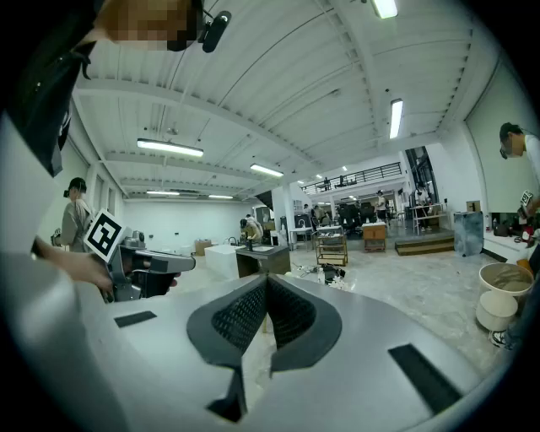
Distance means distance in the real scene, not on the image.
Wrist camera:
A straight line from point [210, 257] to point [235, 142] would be 2.95 m long.
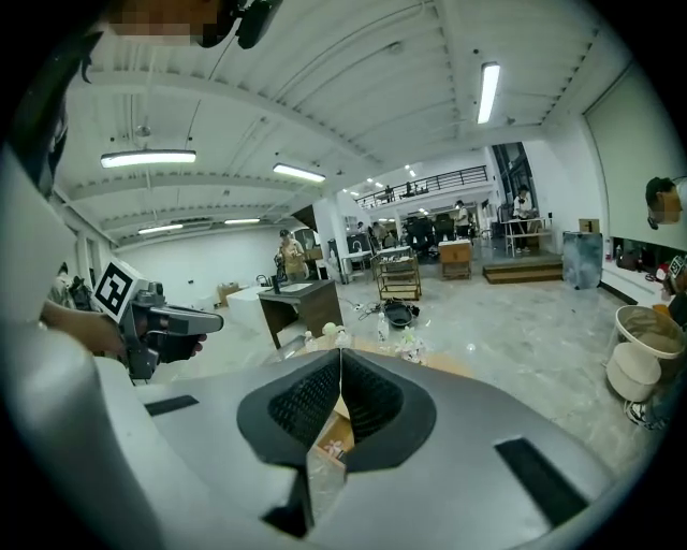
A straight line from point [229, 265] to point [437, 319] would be 5.91 m long.
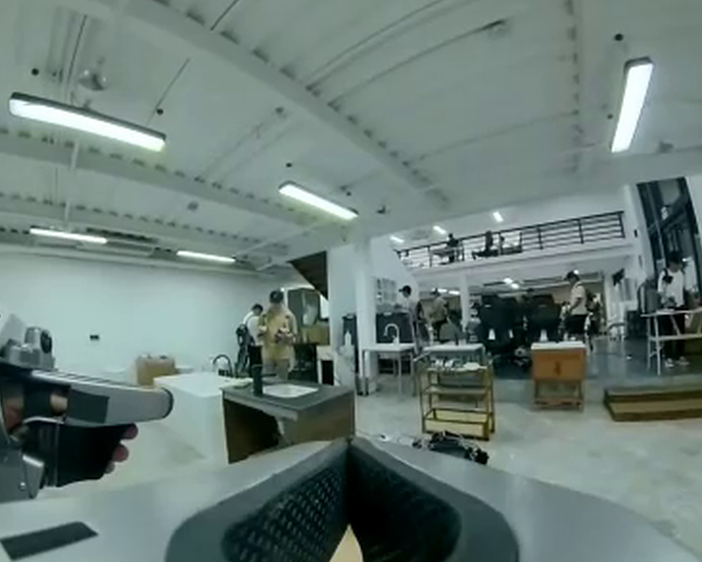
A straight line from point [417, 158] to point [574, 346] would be 2.69 m long.
